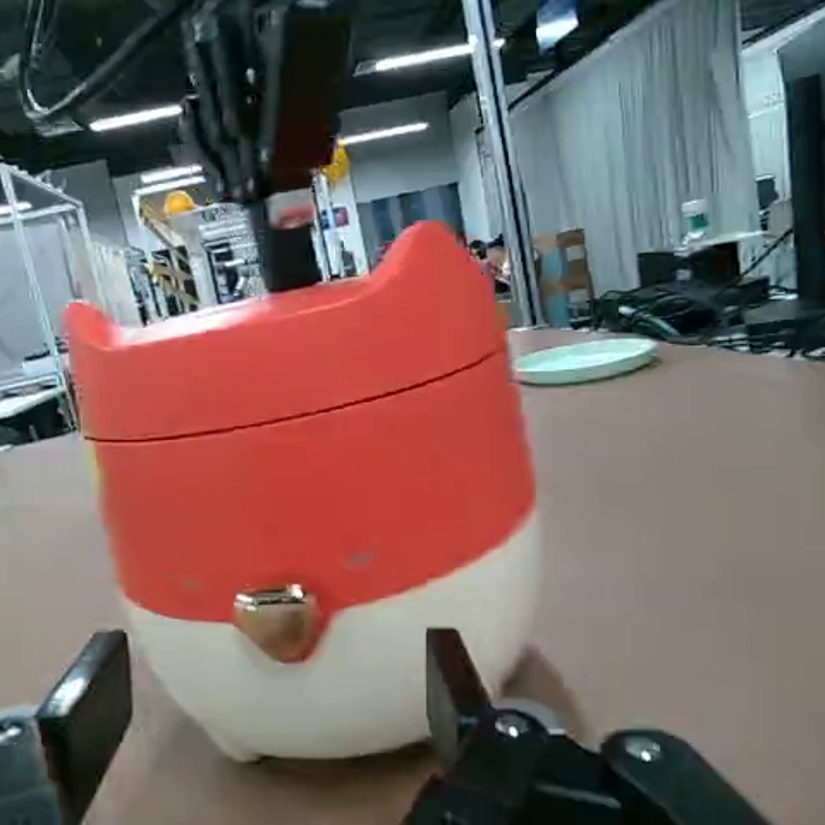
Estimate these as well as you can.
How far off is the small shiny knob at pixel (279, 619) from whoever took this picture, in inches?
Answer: 8.0in.
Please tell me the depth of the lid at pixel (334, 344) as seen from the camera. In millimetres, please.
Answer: 192mm.
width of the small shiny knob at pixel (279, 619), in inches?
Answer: 1.0in.
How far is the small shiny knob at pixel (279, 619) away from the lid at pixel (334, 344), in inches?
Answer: 3.3in.
